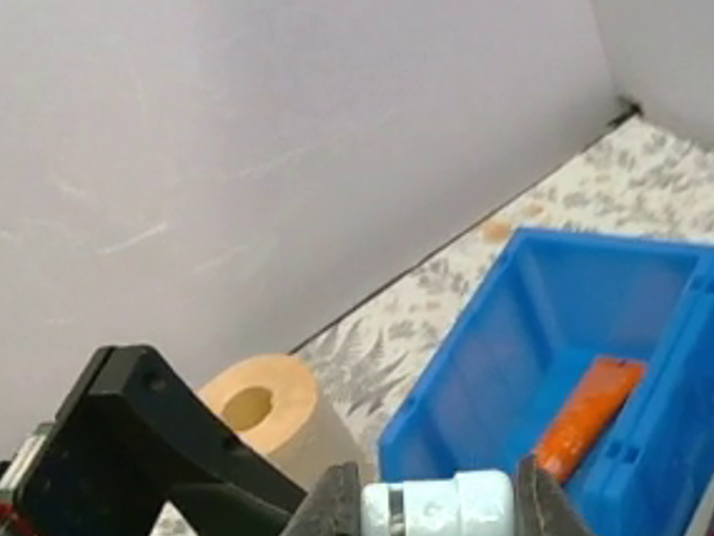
Q1. Is it the case that the spot at pixel (129, 532) is closer to the camera than the spot at pixel (266, 159)? Write 1 for yes and 0 for no.
A1. 1

Q2. Pick the farther one: the spot at pixel (477, 63) or the spot at pixel (103, 139).
A2. the spot at pixel (477, 63)

Q3. Where along the depth axis is the spot at pixel (326, 356), counting from the camera?
A3. 859 mm

Q4. depth of the spot at pixel (48, 306)
A4. 825 mm

Q5. Depth of the spot at pixel (652, 154) from the viewer?
A5. 901 mm

